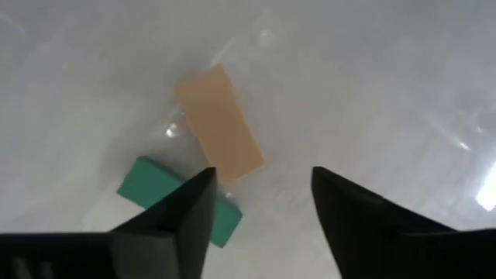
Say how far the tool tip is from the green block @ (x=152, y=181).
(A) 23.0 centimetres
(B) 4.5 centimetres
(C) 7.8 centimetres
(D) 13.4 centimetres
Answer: C
